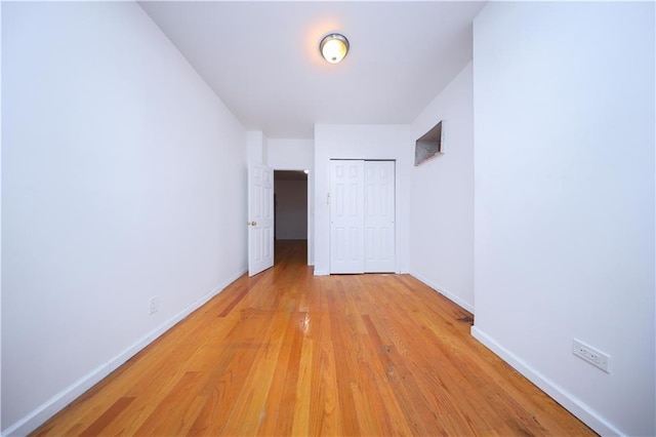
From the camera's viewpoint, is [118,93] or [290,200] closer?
[118,93]

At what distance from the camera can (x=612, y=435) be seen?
0.87 m

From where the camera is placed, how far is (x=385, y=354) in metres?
1.45

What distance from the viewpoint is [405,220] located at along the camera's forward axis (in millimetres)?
3490

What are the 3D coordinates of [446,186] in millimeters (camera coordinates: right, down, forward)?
(1411, -385, 2477)

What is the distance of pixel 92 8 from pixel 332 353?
2.58m

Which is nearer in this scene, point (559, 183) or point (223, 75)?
point (559, 183)

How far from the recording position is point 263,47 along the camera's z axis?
6.19ft

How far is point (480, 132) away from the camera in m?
1.59

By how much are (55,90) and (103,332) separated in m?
1.35

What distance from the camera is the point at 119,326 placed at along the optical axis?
1.36m

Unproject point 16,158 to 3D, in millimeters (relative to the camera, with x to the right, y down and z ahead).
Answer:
(-1366, -263, 913)

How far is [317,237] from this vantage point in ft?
11.5

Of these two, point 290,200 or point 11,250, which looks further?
point 290,200

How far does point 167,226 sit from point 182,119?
1.05 m

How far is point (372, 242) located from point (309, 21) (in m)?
2.88

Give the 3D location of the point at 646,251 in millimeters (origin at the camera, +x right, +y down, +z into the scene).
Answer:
(1230, 129, 803)

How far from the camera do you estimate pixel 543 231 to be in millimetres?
1155

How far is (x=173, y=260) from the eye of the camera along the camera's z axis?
1865 millimetres

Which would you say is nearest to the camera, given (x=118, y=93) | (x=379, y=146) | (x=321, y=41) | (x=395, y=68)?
(x=118, y=93)

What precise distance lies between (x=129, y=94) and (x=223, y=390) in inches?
78.6

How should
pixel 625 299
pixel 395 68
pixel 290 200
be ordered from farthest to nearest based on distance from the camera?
pixel 290 200, pixel 395 68, pixel 625 299

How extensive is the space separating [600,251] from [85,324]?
2620mm
